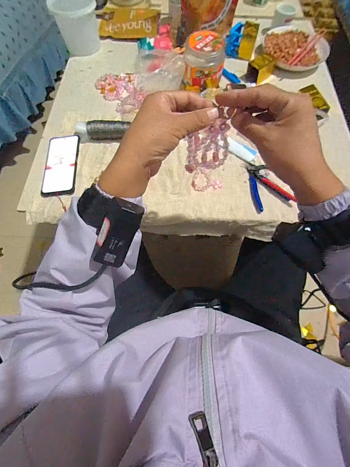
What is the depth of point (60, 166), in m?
0.535
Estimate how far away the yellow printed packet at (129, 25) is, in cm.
74.4
